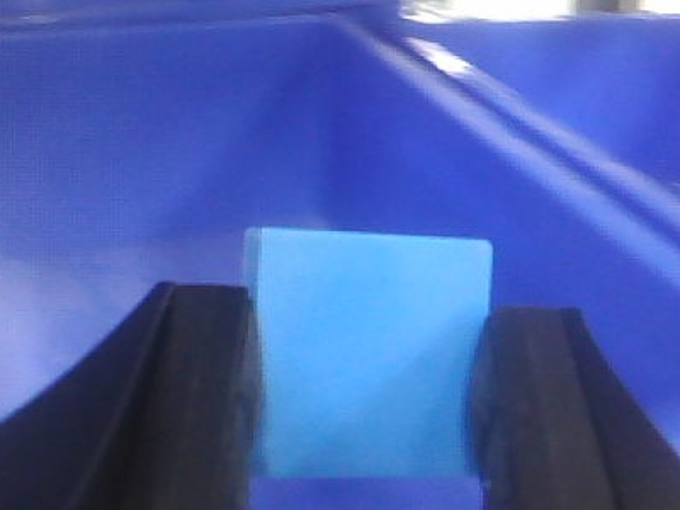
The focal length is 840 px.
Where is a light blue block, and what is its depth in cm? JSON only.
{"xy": [371, 317], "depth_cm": 11.5}
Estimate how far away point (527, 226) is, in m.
0.376
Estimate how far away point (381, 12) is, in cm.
61.5
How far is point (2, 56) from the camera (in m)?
0.517
